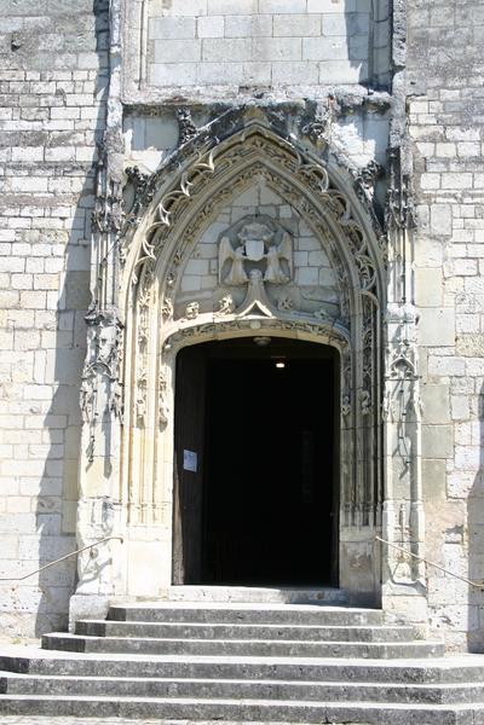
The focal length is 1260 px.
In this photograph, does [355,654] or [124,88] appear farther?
[124,88]

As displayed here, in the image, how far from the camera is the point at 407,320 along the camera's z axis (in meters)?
11.2

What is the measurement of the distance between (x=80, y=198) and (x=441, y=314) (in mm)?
3593

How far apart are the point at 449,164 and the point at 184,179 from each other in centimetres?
248

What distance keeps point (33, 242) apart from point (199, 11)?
2.83 m

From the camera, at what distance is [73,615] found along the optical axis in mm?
10969

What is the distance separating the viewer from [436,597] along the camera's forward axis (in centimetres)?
1112

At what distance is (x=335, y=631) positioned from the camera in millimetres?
10023

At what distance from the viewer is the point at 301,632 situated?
1005 cm

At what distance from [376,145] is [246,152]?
125 centimetres

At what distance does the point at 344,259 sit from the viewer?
1188 cm

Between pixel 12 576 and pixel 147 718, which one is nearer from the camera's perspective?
pixel 147 718

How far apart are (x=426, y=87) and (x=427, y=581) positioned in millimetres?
4594

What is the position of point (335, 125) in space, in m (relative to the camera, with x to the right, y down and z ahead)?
(0.88, -2.23, 11.84)

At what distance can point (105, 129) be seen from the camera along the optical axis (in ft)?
39.1

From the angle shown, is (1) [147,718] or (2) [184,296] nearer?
(1) [147,718]

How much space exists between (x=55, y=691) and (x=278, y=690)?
166 cm

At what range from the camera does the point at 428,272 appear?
38.2 ft

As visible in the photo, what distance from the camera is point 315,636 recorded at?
10047 mm

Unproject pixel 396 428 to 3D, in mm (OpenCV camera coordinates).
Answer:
(1358, 581, 11094)

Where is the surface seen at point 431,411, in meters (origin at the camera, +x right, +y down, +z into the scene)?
(1.72, 0.44, 11.42)
